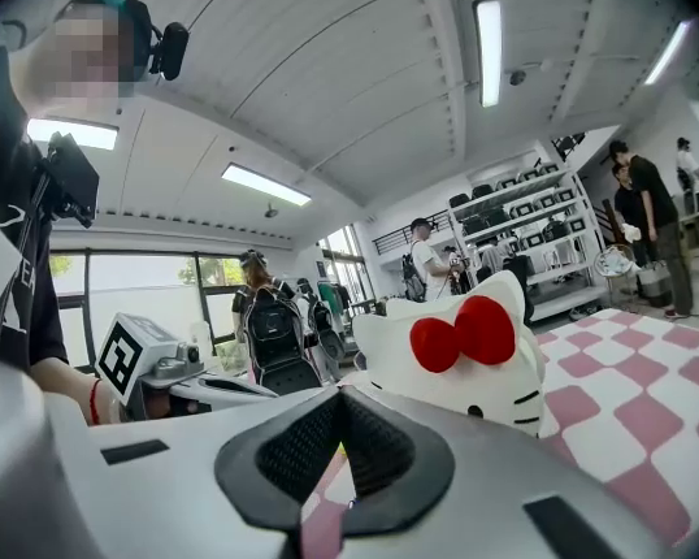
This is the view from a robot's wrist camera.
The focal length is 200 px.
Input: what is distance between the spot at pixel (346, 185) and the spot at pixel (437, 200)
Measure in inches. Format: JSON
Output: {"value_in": 203.6}
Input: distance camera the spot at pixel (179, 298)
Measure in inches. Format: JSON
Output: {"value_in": 97.8}
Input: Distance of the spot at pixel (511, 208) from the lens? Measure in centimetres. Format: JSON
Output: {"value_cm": 223.3}
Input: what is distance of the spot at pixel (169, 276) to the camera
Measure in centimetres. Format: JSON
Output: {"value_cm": 241.7}
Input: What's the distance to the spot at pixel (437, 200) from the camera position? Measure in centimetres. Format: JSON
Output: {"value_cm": 681.8}
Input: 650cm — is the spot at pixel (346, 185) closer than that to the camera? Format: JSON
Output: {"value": true}
